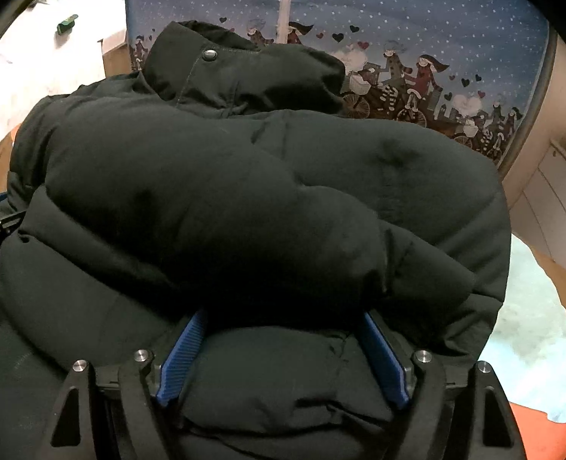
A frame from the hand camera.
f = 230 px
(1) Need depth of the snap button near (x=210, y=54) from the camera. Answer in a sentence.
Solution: The snap button near (x=210, y=54) appears at a camera distance of 179 mm.
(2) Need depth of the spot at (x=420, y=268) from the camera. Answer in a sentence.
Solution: The spot at (x=420, y=268) appears at a camera distance of 83 mm.
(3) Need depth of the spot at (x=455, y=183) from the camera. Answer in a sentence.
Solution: The spot at (x=455, y=183) appears at a camera distance of 98 mm.
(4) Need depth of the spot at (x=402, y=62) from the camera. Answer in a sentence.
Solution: The spot at (x=402, y=62) appears at a camera distance of 431 mm.
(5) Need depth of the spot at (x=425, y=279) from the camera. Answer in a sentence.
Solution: The spot at (x=425, y=279) appears at a camera distance of 81 mm.
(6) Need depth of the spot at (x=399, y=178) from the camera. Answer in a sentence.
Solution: The spot at (x=399, y=178) appears at a camera distance of 110 mm.
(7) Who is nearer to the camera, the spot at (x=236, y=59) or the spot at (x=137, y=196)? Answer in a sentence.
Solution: Comparing the spot at (x=236, y=59) with the spot at (x=137, y=196), the nearer to the camera is the spot at (x=137, y=196).
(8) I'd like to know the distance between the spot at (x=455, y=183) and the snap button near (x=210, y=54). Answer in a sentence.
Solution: From the spot at (x=455, y=183) to the snap button near (x=210, y=54) it is 238 mm.
